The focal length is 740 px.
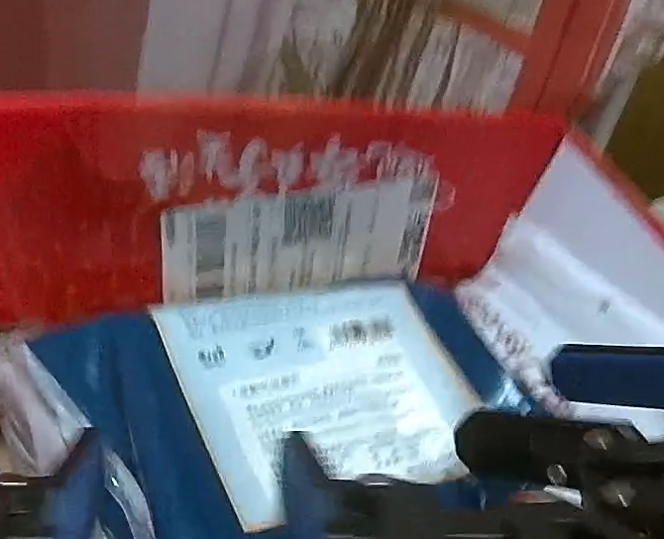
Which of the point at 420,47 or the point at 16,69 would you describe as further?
the point at 420,47

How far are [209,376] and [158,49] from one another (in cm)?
29.0

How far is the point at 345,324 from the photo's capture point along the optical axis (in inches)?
9.33

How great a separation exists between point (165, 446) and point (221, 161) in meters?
0.13

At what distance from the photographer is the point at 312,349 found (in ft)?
0.74

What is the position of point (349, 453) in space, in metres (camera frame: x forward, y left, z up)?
(0.199, -0.006, -0.050)

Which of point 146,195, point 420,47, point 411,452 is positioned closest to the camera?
point 411,452

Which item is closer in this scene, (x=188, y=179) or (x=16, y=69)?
(x=188, y=179)

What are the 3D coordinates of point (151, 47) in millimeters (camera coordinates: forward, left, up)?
(431, 108, 137)

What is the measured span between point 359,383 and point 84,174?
0.420 ft

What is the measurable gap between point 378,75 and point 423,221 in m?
0.19

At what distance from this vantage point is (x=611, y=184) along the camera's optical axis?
1.059 feet

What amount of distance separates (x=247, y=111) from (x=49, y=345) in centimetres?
11.4

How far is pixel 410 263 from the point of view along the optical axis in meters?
0.36

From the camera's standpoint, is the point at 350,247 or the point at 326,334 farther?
the point at 350,247

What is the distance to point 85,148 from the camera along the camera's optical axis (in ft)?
0.83

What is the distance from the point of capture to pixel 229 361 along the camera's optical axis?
212 mm

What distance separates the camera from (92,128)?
25.1 centimetres

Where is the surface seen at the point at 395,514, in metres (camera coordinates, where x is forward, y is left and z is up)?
(0.094, -0.009, -0.032)

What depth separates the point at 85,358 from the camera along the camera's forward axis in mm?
213

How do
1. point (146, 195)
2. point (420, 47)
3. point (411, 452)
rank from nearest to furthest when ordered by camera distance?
point (411, 452) < point (146, 195) < point (420, 47)

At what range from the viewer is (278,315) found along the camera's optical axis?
23.2cm

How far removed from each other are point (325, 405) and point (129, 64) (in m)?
0.30
